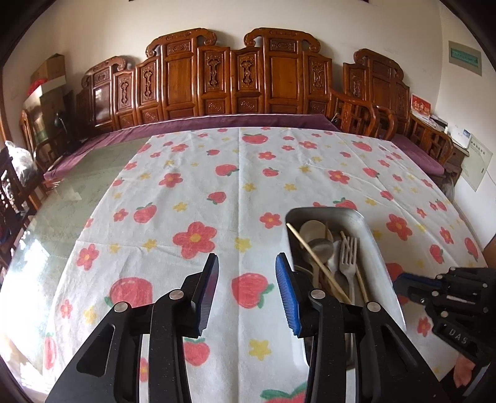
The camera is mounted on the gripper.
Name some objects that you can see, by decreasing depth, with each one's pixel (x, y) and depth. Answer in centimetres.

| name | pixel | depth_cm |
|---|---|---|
| purple seat cushion | [315, 121] | 101.4 |
| floral tablecloth | [184, 197] | 35.4 |
| metal spoon | [324, 248] | 24.1 |
| silver fork | [347, 263] | 23.5 |
| metal tray | [371, 264] | 21.0 |

